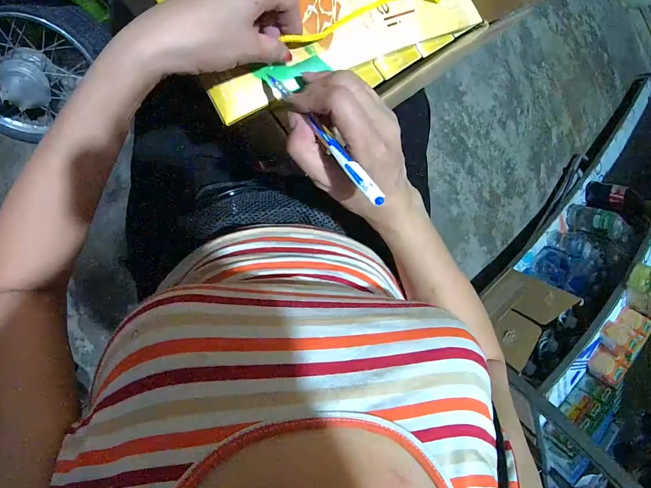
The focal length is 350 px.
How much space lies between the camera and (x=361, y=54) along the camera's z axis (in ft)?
0.92

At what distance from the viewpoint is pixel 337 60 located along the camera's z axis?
278mm

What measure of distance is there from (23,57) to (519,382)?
141.8cm

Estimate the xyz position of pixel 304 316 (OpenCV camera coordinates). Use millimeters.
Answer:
(-11, 40, 192)

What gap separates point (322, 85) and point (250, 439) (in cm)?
21.6

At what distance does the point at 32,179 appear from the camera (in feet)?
0.52

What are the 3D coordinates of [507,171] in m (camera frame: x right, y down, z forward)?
(0.693, -0.266, 1.179)

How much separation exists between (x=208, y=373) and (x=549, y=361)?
95.5cm

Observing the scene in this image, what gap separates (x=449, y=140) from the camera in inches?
42.65

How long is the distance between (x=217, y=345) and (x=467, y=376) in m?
0.15

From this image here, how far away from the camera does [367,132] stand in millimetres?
217

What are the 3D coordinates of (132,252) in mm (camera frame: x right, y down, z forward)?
(-257, 10, 424)

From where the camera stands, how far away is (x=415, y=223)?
0.959 feet

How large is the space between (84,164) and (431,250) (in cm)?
28.0

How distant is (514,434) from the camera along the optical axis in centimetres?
24.2

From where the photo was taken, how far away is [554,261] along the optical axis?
3.524 ft

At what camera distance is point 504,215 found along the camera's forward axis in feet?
3.97
